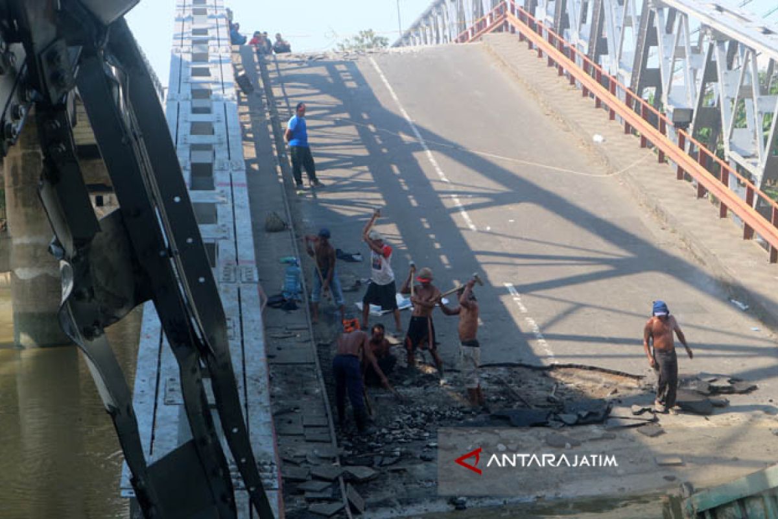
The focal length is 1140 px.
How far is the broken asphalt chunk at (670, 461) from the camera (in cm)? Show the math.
Edges: (656, 461), (683, 461)
True span ≈ 31.2 cm
Span in the image = 683 - 656 = 27 px
Depth = focal length × true span / span in the image = 1140 × 31.2 / 27 = 1317.3 cm
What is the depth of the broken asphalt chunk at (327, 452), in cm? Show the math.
Edges: (313, 450), (341, 453)
True span ≈ 32.3 cm
Span in the image = √((341 - 313)² + (453 - 450)²) = 28 px
Depth = focal length × true span / span in the image = 1140 × 32.3 / 28 = 1315.1 cm
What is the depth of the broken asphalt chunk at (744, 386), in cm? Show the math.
Edges: (732, 387), (757, 387)
True span ≈ 33.5 cm
Span in the image = 757 - 732 = 25 px
Depth = focal length × true span / span in the image = 1140 × 33.5 / 25 = 1527.6 cm
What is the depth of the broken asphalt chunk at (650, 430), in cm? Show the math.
Edges: (638, 432), (663, 428)
True span ≈ 30.4 cm
Span in the image = √((663 - 638)² + (432 - 428)²) = 25 px
Depth = focal length × true span / span in the image = 1140 × 30.4 / 25 = 1386.2 cm
